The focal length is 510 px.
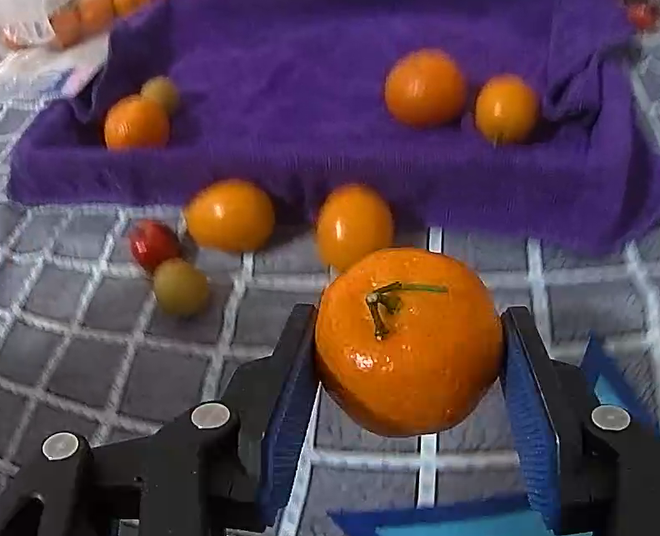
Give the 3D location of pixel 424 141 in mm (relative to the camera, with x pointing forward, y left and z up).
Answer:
(251, -47, 64)

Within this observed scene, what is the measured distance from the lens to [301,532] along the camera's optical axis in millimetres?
152

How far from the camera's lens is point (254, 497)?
72 mm

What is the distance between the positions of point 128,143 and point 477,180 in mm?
193

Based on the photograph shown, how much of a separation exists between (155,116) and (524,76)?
21.8cm

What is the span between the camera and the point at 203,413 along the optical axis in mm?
84

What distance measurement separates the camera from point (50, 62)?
436 mm

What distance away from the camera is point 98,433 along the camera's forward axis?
0.622 ft

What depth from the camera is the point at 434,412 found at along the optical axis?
9.9cm

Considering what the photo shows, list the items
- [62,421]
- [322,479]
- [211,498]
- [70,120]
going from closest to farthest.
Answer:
[211,498] < [322,479] < [62,421] < [70,120]

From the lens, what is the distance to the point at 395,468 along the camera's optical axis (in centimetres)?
16.4

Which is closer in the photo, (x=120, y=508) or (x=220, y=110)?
(x=120, y=508)

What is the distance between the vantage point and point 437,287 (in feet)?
0.34

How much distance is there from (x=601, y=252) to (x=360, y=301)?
0.14 meters

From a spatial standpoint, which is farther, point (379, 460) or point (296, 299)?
point (296, 299)

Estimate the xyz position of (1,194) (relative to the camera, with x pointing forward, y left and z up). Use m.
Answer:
(0.299, 0.228, 0.039)

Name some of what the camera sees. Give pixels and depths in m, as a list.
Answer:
- stemmed mandarin (407,343): 0.098 m

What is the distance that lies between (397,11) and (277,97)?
11.6 centimetres
